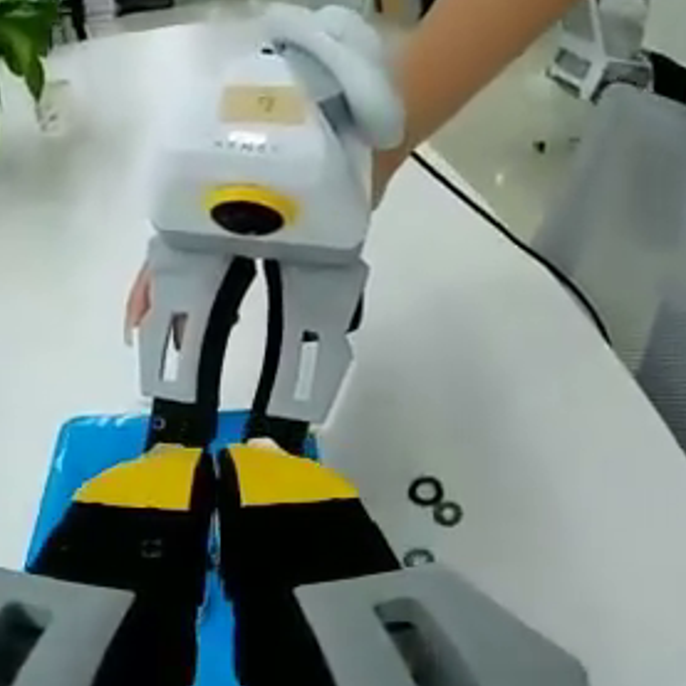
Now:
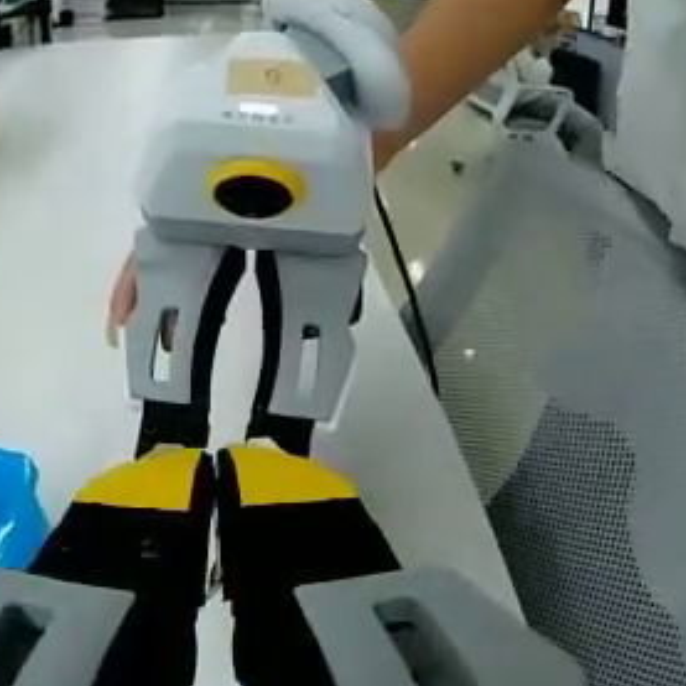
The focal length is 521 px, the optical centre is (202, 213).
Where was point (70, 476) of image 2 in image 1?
hidden
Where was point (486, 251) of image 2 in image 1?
[603, 184]
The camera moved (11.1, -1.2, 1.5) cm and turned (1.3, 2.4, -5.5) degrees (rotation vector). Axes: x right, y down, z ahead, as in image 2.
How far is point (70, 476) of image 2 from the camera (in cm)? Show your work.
Match in image 1: hidden, so can't triangulate
Estimated depth: about 26.2 cm
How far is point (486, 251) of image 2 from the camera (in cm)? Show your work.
Match in image 1: (603, 184)
Lens distortion: too large to triangulate
Estimated depth: about 33.0 cm
